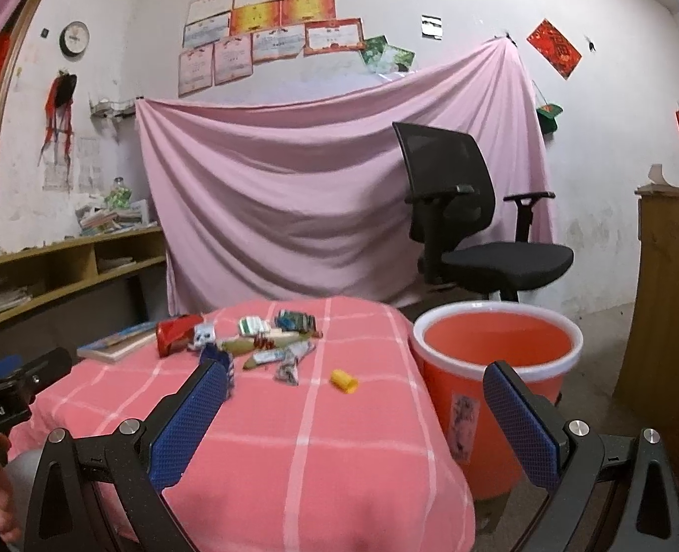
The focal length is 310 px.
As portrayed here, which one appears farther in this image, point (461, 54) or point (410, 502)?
point (461, 54)

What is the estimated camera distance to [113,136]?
117.9 centimetres

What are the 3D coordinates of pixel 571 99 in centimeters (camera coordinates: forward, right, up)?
(109.7, 126.7, 97.9)

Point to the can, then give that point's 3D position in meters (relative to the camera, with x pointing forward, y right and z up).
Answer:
(174, 334), at (0.374, -0.229, -0.081)

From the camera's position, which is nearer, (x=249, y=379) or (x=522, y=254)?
(x=249, y=379)

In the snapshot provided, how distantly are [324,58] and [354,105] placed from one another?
0.307m

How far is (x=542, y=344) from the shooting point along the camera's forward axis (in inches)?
17.53

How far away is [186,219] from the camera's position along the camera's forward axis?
120.3 centimetres

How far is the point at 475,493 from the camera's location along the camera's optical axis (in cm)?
39.1

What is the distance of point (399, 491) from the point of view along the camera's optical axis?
16.5 cm

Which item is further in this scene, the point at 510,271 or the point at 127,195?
the point at 127,195

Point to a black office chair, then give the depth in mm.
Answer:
[504, 262], 740 mm

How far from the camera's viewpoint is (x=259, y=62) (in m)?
1.145

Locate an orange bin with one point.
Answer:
[497, 354]

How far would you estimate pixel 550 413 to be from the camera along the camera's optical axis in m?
0.065

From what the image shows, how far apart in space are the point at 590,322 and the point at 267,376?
5.787 feet

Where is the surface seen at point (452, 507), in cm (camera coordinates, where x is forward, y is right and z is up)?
(19.5, 9.5, -20.3)

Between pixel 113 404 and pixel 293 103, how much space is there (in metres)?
1.244

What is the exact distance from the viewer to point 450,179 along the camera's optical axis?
1.020 metres

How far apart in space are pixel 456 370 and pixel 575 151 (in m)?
1.590
